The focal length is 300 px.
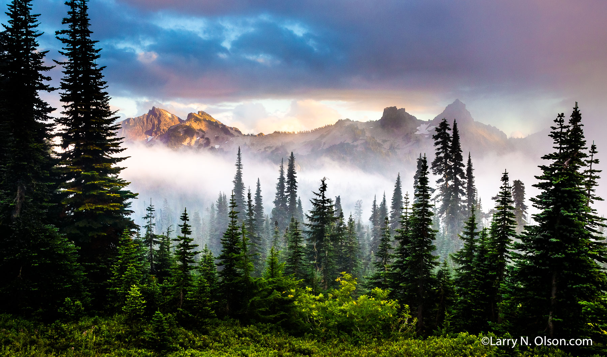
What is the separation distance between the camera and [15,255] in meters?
15.7

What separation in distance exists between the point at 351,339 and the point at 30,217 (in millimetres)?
22354

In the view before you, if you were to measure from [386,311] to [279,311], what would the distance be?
725cm

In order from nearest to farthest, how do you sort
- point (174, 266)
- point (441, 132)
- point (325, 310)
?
point (174, 266) → point (325, 310) → point (441, 132)

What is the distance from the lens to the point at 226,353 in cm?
1427

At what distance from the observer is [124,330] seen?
15.1 metres

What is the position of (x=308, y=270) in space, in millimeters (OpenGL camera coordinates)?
(530, -9939, -32156)

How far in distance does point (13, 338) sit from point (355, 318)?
17158mm

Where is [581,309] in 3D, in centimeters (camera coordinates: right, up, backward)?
(1223, -575, -1307)

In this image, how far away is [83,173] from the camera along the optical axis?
71.9 feet

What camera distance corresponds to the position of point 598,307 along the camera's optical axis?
36.9ft

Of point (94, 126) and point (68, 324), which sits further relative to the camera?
point (94, 126)

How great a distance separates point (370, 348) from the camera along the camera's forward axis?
1586cm

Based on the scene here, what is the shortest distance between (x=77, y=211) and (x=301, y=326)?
19116 millimetres

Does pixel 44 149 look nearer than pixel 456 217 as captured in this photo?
Yes

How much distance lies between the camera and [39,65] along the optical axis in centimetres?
2414

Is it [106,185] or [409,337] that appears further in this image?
[106,185]

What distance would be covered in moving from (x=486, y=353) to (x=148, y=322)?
667 inches

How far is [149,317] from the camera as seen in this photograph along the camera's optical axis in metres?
17.2

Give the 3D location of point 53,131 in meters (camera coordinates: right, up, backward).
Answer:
(-21.40, 4.05, -25.44)

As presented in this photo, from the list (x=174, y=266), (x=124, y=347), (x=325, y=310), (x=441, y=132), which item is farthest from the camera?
(x=441, y=132)

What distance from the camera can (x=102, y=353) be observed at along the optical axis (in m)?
12.8

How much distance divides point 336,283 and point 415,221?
16.9 metres
